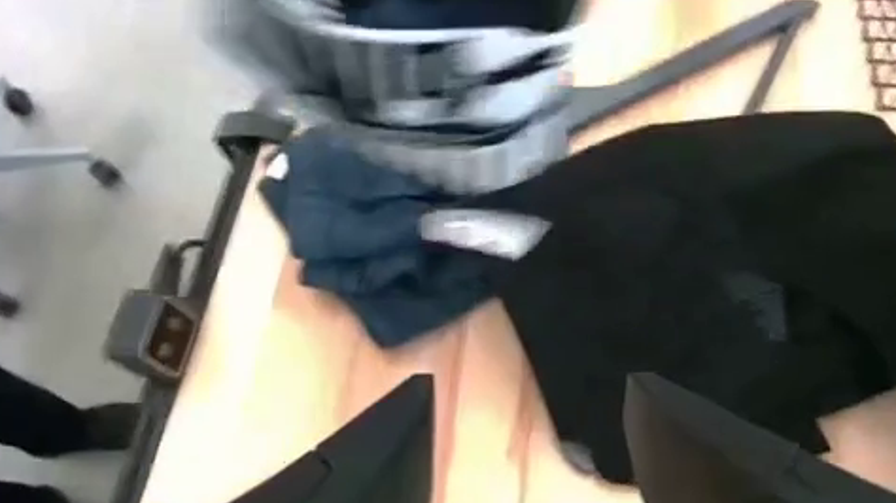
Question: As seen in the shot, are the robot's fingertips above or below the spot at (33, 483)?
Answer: Above.

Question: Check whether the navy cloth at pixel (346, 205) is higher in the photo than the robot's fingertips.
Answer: Yes.

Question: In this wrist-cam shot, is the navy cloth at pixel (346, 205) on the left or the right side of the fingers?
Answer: Left.

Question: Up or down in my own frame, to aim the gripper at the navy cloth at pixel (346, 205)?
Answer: Down.

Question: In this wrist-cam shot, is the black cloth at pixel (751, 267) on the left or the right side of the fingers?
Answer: Right.

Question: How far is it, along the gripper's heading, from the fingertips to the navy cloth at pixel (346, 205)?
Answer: 0.306 m.

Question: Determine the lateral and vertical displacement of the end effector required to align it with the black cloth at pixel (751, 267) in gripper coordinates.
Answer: 0.161 m to the right and 0.060 m down.

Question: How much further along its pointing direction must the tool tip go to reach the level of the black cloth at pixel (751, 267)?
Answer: 0.259 m.

